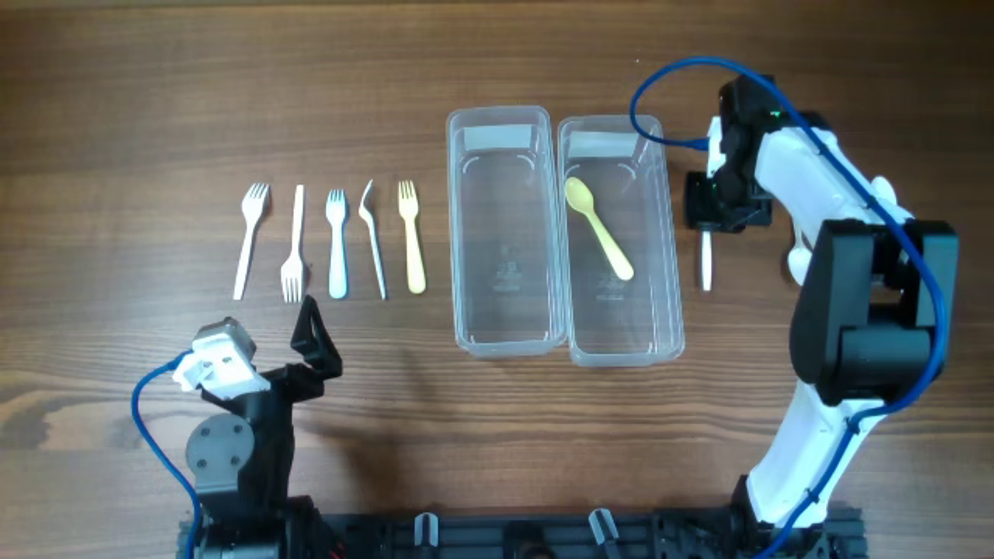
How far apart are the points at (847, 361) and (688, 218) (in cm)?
36.8
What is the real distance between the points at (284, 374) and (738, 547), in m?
0.485
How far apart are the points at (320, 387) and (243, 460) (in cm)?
14.9
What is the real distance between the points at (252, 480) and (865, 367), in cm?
49.4
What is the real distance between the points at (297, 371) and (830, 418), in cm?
47.1
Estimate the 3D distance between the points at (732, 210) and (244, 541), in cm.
61.8
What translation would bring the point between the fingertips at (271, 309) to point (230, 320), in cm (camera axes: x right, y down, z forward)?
-4.5, 1.2, 0.4
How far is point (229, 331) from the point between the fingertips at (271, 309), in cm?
5.0
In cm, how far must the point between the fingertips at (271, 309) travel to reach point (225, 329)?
5.1
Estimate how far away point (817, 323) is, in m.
0.525
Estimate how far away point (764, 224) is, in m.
0.853
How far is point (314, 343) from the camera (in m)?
0.686
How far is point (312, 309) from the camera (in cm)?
73.5
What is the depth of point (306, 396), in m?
0.721
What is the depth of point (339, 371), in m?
0.725
